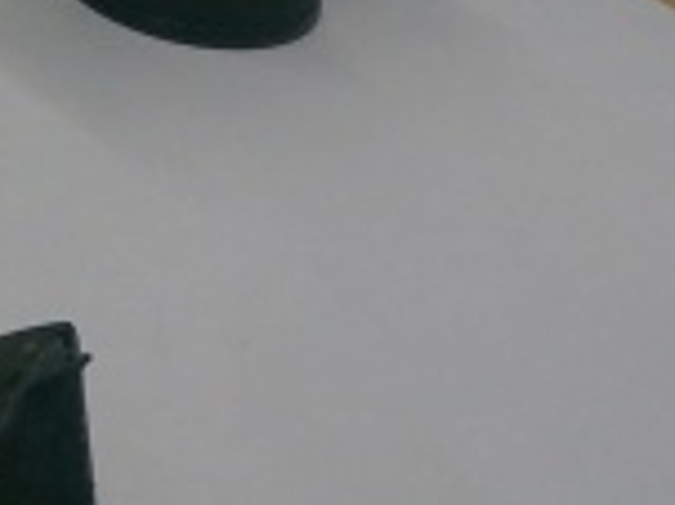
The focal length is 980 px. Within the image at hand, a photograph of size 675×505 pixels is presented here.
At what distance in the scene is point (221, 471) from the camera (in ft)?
0.58

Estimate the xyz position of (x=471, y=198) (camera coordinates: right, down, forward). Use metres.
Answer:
(0.038, -0.015, 0.268)

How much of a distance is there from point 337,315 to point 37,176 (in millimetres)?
77

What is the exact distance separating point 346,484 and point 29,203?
9.8 cm

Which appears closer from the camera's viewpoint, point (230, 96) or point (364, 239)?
point (364, 239)

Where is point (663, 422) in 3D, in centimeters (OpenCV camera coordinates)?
(7.5, 3.9, 21.5)

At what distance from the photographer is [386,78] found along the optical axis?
1.020 ft

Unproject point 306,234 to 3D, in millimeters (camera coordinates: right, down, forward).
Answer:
(-7, -4, 239)

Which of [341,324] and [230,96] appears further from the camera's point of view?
[230,96]

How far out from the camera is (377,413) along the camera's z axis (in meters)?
0.20

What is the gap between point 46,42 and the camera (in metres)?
0.28

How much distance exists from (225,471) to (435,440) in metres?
0.04

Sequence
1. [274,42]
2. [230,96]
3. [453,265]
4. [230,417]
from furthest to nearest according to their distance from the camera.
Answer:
[274,42], [230,96], [453,265], [230,417]

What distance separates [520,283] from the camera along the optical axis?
24.3 cm

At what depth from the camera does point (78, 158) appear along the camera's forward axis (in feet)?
0.79

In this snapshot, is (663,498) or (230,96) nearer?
(663,498)

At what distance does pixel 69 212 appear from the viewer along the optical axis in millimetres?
225

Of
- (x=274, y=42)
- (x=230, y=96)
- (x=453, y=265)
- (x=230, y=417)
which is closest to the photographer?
(x=230, y=417)

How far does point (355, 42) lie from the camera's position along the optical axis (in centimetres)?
32.4

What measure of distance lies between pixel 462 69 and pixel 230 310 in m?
0.15

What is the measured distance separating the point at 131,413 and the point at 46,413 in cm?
10.1

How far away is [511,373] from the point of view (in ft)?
0.71

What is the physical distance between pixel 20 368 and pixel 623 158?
25.5 cm
